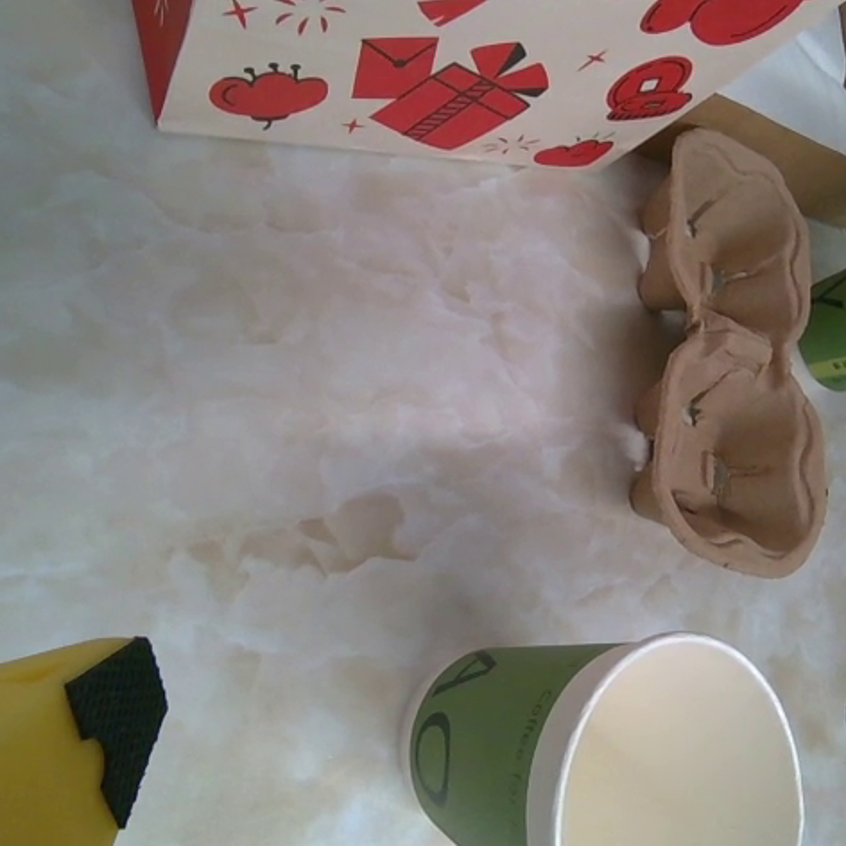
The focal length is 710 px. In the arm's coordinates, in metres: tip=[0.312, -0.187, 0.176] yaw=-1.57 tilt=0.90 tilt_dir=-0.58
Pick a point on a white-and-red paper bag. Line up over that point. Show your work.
White-and-red paper bag: at (554, 76)
Spot straight below the gripper: (211, 636)
Offset right in the image ~ 0.080 m
Offset up in the image ~ 0.199 m
Image right, in the arm's axes = (cos(yaw), sin(yaw)) = (cos(-1.57), sin(-1.57)) = (0.001, -1.000)
Image up, in the arm's axes = (-sin(yaw), cos(yaw)) = (1.000, 0.001)
Move = offset right * image right + offset up * image up = 0.080 * (0.001, -1.000) + 0.199 * (1.000, 0.001) = (0.199, -0.080) m
Target = tip + move = (0.312, -0.187) + (0.199, -0.080) = (0.511, -0.267) m
Distance to move = sqrt(0.199**2 + (-0.080)**2) = 0.214 m
Lined up before moving (within 0.02 m)? 0.214 >= 0.02, so no
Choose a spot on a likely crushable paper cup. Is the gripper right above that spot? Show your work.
Likely crushable paper cup: at (653, 742)
Spot straight below the gripper: (211, 636)
Offset right in the image ~ 0.120 m
Offset up in the image ~ -0.031 m
Image right, in the arm's axes = (cos(yaw), sin(yaw)) = (cos(-1.57), sin(-1.57)) = (0.001, -1.000)
Image up, in the arm's axes = (-sin(yaw), cos(yaw)) = (1.000, 0.001)
Move = offset right * image right + offset up * image up = 0.120 * (0.001, -1.000) + (-0.031) * (1.000, 0.001) = (-0.031, -0.120) m
Target = tip + move = (0.312, -0.187) + (-0.031, -0.120) = (0.281, -0.307) m
Distance to move = sqrt((-0.031)**2 + (-0.120)**2) = 0.124 m
Lined up (within 0.02 m)? 0.124 >= 0.02, so no
